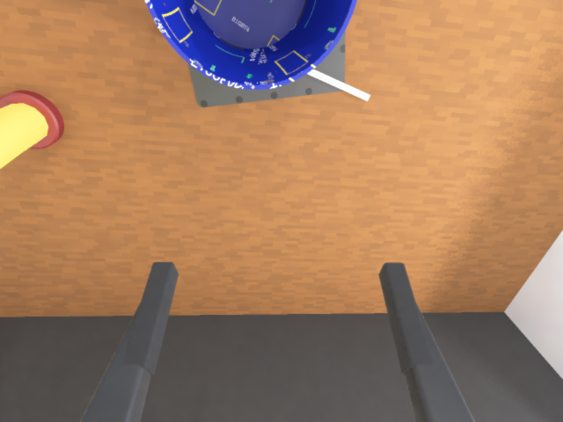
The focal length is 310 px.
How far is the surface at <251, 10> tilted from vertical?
roughly 90°
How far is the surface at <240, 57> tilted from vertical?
roughly 15°
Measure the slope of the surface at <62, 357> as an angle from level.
roughly 90°
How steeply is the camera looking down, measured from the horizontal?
roughly 57°
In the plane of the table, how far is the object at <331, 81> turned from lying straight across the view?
roughly 23°
